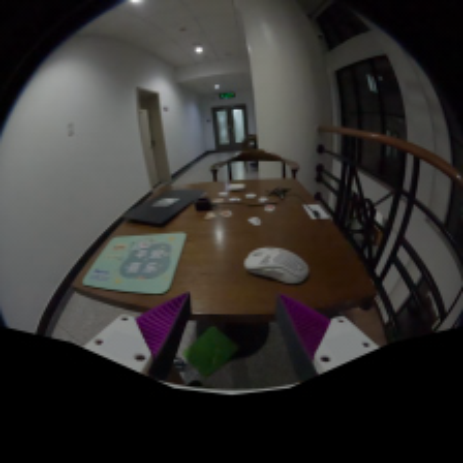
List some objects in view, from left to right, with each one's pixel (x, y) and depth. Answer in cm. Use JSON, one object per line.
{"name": "light green mouse pad", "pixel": [139, 263], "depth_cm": 38.5}
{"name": "black laptop", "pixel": [160, 209], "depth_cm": 62.1}
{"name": "small black box", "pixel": [203, 203], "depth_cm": 59.4}
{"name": "green square object", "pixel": [211, 350], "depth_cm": 81.4}
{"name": "wooden chair", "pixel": [257, 153], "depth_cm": 140.5}
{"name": "white computer mouse", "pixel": [282, 265], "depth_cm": 30.9}

